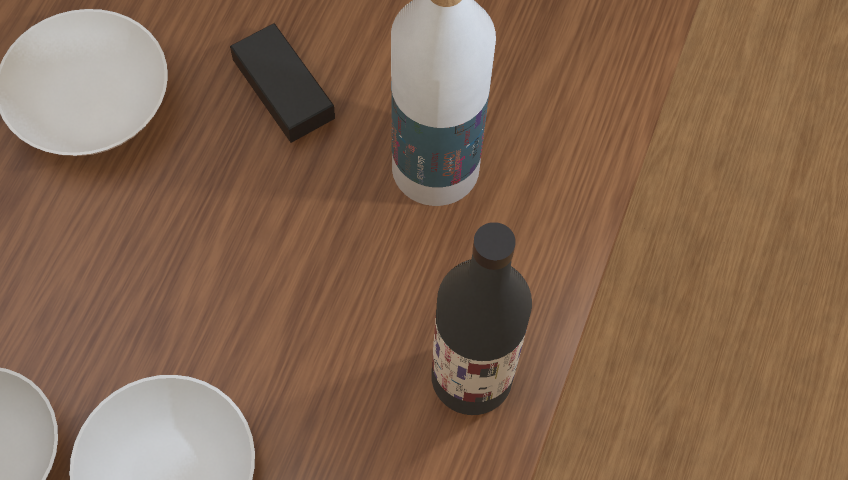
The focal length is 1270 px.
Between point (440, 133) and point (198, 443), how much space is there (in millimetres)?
354

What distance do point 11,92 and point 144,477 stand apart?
0.417 metres

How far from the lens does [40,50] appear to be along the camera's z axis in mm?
1294

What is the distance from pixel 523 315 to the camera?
998mm

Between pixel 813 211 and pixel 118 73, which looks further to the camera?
pixel 813 211

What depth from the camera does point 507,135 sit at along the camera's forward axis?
1.290 metres

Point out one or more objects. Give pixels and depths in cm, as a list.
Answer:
- bowl (82,82): 130.1 cm
- block (282,82): 127.6 cm

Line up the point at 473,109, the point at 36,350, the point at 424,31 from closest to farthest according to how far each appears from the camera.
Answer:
1. the point at 424,31
2. the point at 473,109
3. the point at 36,350

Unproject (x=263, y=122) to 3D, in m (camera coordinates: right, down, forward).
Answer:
(-0.163, -0.119, 1.290)

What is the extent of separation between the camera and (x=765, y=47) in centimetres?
229.8

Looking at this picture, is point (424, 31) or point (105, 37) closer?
point (424, 31)

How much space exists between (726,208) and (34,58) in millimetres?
1265

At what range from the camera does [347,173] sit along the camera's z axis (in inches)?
49.92

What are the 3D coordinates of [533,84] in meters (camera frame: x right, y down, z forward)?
(0.113, -0.161, 1.315)

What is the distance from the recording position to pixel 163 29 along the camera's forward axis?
133.5 centimetres

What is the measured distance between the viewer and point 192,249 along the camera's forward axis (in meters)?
1.230

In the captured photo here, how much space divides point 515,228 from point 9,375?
0.491 m

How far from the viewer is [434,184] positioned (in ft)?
3.978
